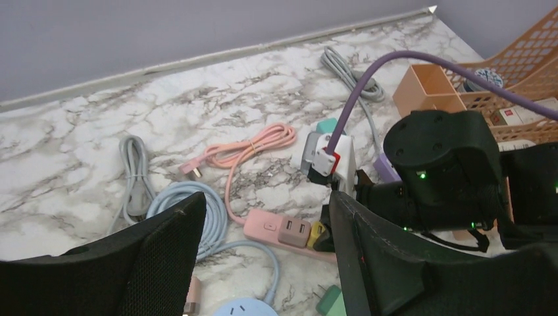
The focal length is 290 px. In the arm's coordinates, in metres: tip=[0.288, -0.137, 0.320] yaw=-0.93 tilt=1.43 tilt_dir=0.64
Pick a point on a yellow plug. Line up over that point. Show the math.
Yellow plug: pixel (314, 230)
Where the gripper would land: (259, 286)
Offset right in the picture ≈ 0.072 m
Offset up in the picture ≈ 0.061 m
Picture right, in the arm's axes = (cos(yaw), sin(yaw)) = (cos(-0.93), sin(-0.93)) = (0.598, -0.802)
Picture up, in the arm's axes = (-sin(yaw), cos(yaw)) = (0.802, 0.598)
Move = offset right × picture right + offset up × picture up = 0.072 × (0.598, -0.802) + 0.061 × (0.802, 0.598) = (0.092, -0.021) m
Target = tip + move = (0.288, -0.137) + (0.092, -0.021) = (0.380, -0.158) m
Distance to move = √(0.092² + (-0.021)²) = 0.094 m
Lined up before the move (within 0.02 m)? 0.094 ≥ 0.02, so no
